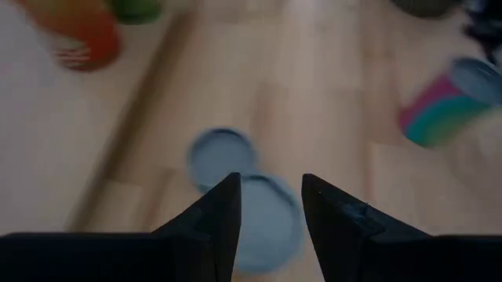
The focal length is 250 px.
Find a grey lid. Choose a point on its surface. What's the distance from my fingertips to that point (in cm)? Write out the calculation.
Where the fingertips would meet: pixel (276, 187), depth ≈ 11.0 cm
Grey lid: pixel (222, 155), depth ≈ 23.9 cm
Ahead = object depth - fingertip depth = 23.9 - 11.0 = 12.9 cm
Right of the fingertips ≈ -3.8 cm
Down from the fingertips ≈ -0.8 cm
Distance = sqrt(ahead^2 + right^2 + down^2) = sqrt(12.9^2 + (-3.8)^2 + (-0.8)^2) = 13.5 cm
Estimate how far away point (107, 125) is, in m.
0.22
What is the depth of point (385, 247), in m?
0.05
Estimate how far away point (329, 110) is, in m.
0.31
